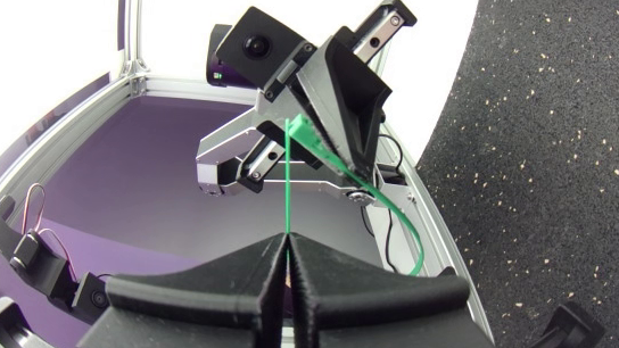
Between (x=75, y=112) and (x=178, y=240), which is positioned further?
(x=178, y=240)

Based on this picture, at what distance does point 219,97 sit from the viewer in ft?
2.461

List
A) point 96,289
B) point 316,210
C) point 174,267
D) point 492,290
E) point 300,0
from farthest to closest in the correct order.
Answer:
point 316,210 → point 174,267 → point 300,0 → point 492,290 → point 96,289

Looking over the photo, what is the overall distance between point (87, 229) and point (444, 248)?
1752mm

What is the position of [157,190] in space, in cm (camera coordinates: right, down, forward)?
(-94.2, 10.7, 141.2)

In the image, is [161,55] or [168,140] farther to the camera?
[168,140]

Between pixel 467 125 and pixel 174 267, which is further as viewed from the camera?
pixel 174 267

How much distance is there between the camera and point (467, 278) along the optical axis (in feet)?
0.969

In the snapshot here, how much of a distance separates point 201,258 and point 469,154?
52.60 inches

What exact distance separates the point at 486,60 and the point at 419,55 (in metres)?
0.235

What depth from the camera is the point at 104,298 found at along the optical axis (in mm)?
177

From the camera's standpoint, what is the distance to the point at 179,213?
1.373m

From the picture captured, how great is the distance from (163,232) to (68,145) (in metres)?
1.015

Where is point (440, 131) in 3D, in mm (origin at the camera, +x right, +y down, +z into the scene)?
(233, -74, 412)

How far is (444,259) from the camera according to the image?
0.330 metres

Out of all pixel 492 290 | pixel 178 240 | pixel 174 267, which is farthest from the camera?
pixel 178 240

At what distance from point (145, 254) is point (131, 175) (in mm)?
563

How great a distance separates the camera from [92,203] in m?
1.219

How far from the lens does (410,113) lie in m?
0.538

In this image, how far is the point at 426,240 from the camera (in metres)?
0.386

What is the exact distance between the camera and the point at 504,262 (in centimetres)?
23.8

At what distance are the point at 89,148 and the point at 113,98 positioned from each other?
1.418 metres

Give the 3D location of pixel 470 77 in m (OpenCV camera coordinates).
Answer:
(0.258, -0.149, 0.332)
